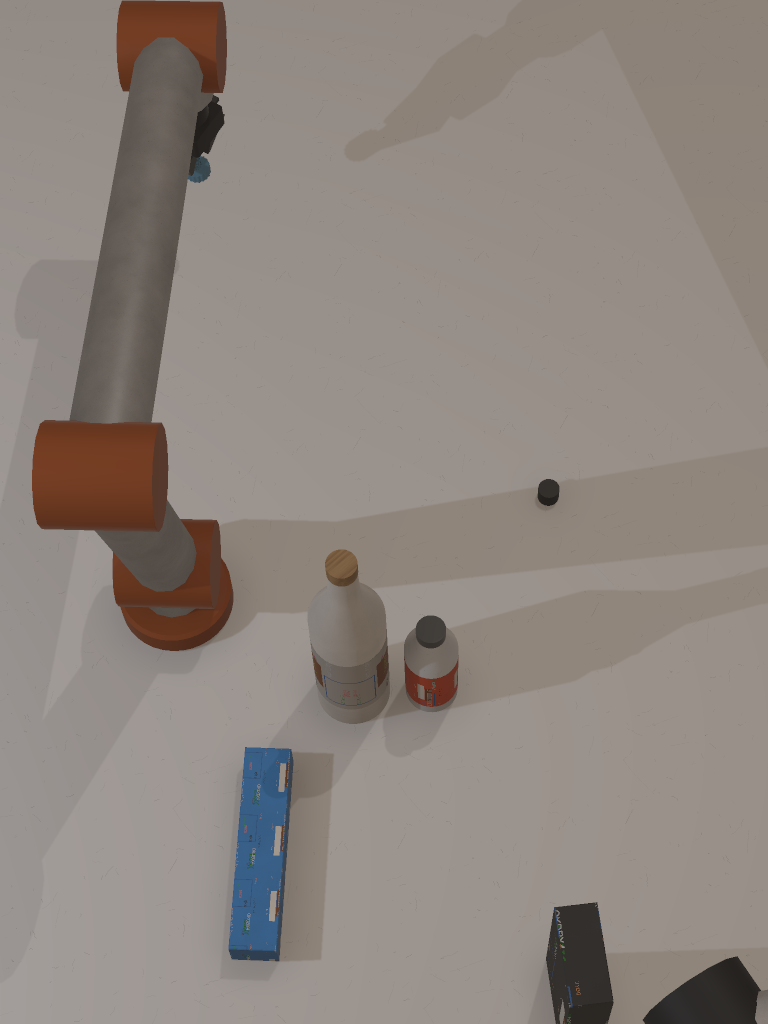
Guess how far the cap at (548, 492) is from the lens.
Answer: 2.27 m
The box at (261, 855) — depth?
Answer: 2.07 m
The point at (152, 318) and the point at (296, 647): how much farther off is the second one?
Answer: 0.37 m
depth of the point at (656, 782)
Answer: 2.13 m
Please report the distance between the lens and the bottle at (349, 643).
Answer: 2.00 m
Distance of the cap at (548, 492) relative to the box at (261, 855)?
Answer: 0.51 m
